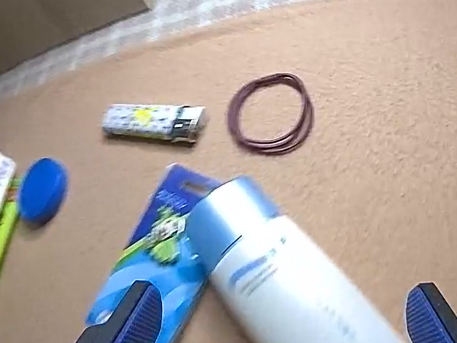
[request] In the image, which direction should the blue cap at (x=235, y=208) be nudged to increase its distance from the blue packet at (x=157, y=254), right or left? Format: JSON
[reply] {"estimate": "right"}
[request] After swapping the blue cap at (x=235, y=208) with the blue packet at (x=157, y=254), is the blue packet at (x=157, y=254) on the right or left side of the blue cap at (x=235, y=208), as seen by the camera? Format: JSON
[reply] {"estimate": "right"}
